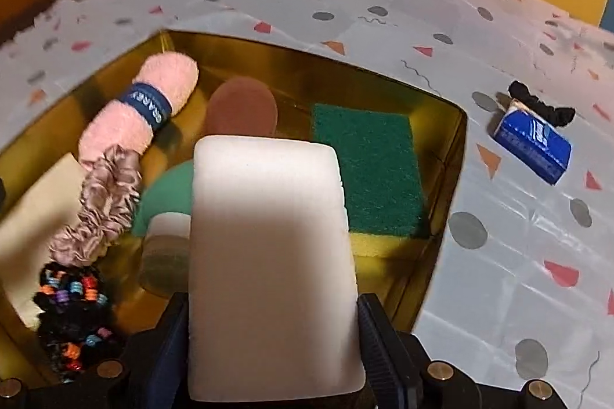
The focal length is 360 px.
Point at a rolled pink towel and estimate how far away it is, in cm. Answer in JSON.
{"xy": [143, 104], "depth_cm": 24.2}
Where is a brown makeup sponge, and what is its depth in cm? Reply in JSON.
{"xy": [241, 109], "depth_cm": 22.0}
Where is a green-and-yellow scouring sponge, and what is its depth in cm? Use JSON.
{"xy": [368, 172], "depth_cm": 20.1}
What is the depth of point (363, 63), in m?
0.330
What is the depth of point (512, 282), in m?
0.192
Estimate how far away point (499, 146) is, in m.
0.261
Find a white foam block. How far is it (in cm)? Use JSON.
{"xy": [270, 265], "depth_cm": 11.2}
